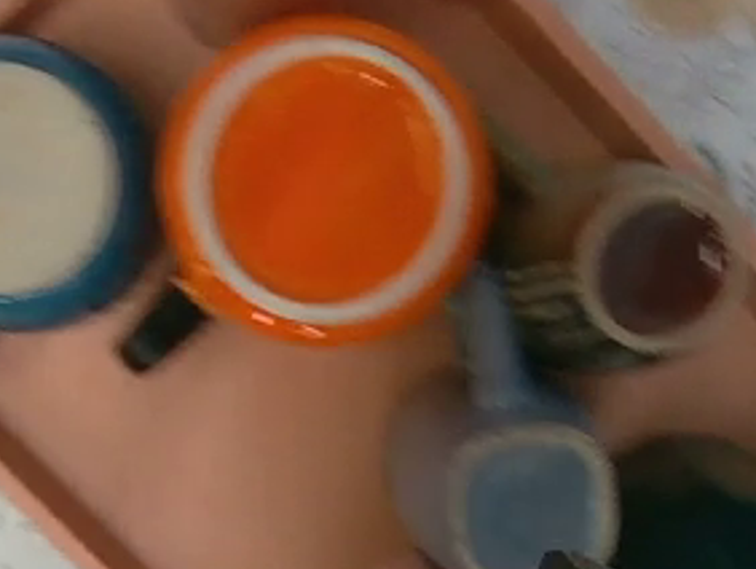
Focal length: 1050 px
0.1m: is the orange mug near (325, 157) wider than that? Yes or no? no
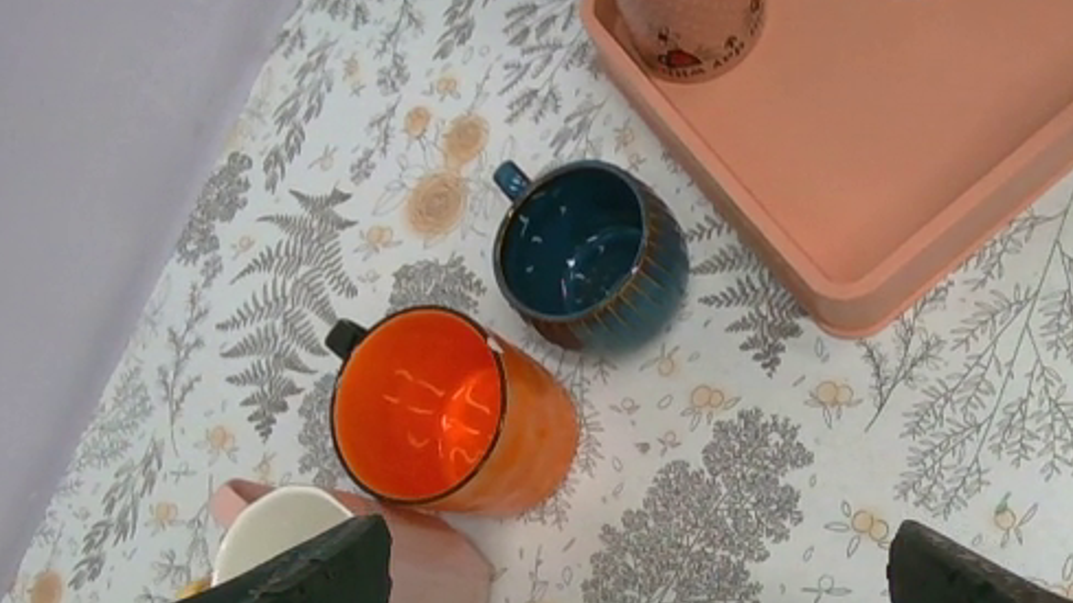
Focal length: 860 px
0.047m: is the blue mug near (589, 246) wider than that? Yes or no? yes
